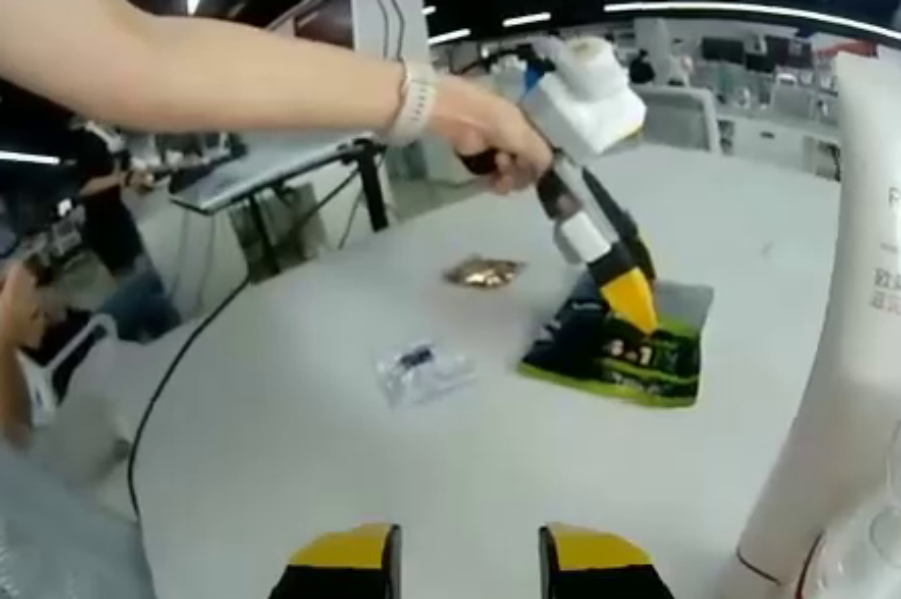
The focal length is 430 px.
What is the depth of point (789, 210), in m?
0.500
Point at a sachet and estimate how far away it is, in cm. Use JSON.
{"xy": [620, 355], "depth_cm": 28.0}
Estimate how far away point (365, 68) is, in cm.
22.8
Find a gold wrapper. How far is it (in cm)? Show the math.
Position in the image: (484, 271)
Endpoints: (445, 273), (518, 273)
Size in the image = 518 - 445 = 73 px
Real size ≈ 7.2 cm
Depth = focal length × real size / size in the image = 430 × 7.2 / 73 = 42.4 cm
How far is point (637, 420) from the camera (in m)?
0.231
